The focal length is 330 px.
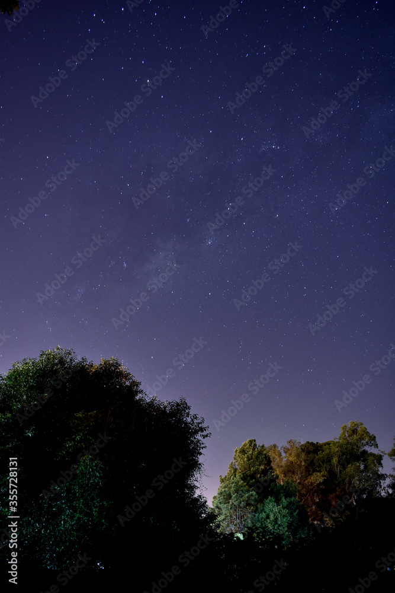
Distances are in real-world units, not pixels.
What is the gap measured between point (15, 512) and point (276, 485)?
34242 mm

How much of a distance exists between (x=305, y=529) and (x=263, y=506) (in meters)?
5.59

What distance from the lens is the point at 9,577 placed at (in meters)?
8.25

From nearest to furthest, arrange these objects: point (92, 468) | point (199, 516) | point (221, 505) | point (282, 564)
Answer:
1. point (282, 564)
2. point (92, 468)
3. point (199, 516)
4. point (221, 505)

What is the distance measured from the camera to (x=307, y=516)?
33875 mm

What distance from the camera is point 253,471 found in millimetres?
44562

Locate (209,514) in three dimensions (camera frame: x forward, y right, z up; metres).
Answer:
(13.90, 0.51, -9.30)

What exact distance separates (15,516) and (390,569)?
1086 centimetres

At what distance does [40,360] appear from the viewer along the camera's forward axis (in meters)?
15.0

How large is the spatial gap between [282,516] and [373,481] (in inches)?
649

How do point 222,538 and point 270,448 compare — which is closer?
point 222,538

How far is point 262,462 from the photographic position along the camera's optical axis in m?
45.5

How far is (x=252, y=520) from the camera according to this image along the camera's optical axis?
3588cm

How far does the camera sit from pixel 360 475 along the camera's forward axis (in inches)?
1623

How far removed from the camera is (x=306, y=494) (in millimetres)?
42406

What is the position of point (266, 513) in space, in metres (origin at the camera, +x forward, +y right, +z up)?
(32.41, 6.91, -21.58)

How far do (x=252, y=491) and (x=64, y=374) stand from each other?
3405cm

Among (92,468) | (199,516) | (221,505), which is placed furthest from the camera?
(221,505)

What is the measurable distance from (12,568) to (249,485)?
39.9 meters

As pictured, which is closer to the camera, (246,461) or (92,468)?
(92,468)

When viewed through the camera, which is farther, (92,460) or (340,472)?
(340,472)

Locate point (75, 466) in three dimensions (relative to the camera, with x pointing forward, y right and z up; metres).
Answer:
(12.05, -4.52, -6.31)

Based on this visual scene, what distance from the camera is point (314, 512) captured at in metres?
41.8
